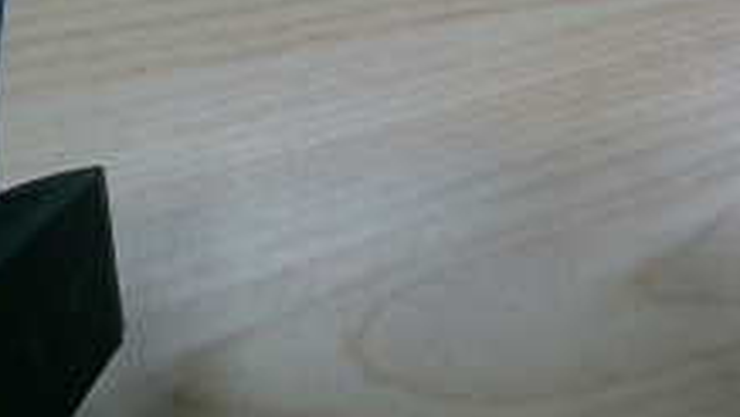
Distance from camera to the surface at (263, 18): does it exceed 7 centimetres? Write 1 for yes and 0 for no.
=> 1
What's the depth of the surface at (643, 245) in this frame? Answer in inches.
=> 4.4 inches
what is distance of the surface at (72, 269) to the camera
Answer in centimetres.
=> 8.0 centimetres
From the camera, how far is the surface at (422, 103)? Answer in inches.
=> 4.9 inches
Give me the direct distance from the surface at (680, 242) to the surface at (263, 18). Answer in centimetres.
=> 8.3 centimetres
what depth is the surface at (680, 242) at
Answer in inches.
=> 4.3 inches
